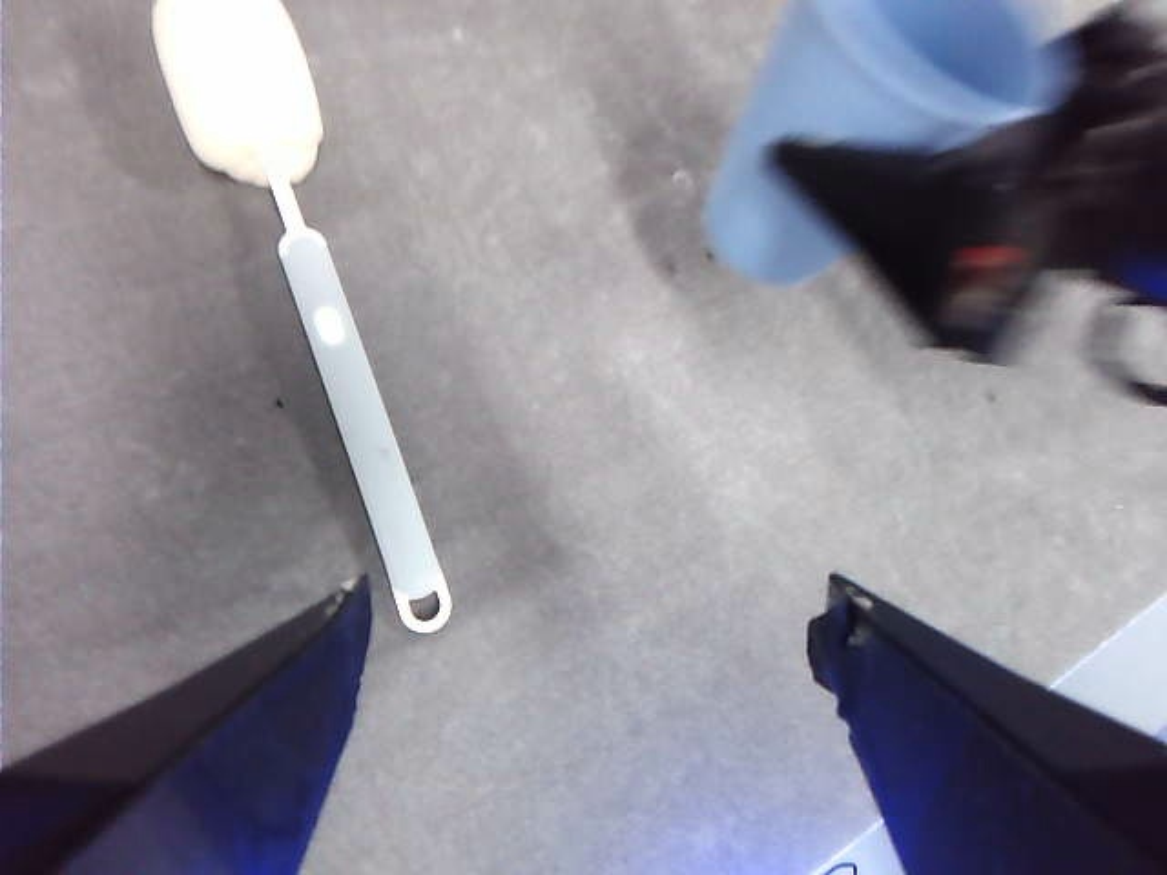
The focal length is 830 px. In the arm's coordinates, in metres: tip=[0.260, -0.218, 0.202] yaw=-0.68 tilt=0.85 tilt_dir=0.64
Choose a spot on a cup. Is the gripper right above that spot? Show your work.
Cup: pixel (856, 128)
Spot straight below the gripper: (453, 741)
Offset right in the picture ≈ 0.096 m
Offset up in the picture ≈ 0.170 m
Picture right, in the arm's axes = (cos(yaw), sin(yaw)) = (cos(-0.68), sin(-0.68)) = (0.778, -0.629)
Picture up, in the arm's axes = (-sin(yaw), cos(yaw)) = (0.629, 0.778)
Move = offset right · picture right + offset up · picture up = 0.096 · (0.778, -0.629) + 0.170 · (0.629, 0.778) = (0.182, 0.072) m
Goal = tip + move = (0.260, -0.218) + (0.182, 0.072) = (0.442, -0.146) m
Distance to move = √(0.182² + 0.072²) = 0.196 m
Lined up (within 0.02 m)? 0.196 ≥ 0.02, so no
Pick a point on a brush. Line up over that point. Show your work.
Brush: pixel (349, 401)
Spot straight below the gripper: (453, 741)
Offset right in the picture ≈ -0.052 m
Offset up in the picture ≈ 0.124 m
Picture right, in the arm's axes = (cos(yaw), sin(yaw)) = (cos(-0.68), sin(-0.68)) = (0.778, -0.629)
Picture up, in the arm's axes = (-sin(yaw), cos(yaw)) = (0.629, 0.778)
Move = offset right · picture right + offset up · picture up = -0.052 · (0.778, -0.629) + 0.124 · (0.629, 0.778) = (0.038, 0.129) m
Goal = tip + move = (0.260, -0.218) + (0.038, 0.129) = (0.298, -0.089) m
Distance to move = √(0.038² + 0.129²) = 0.134 m
Lined up to begin with (within 0.02 m)? 0.134 ≥ 0.02, so no
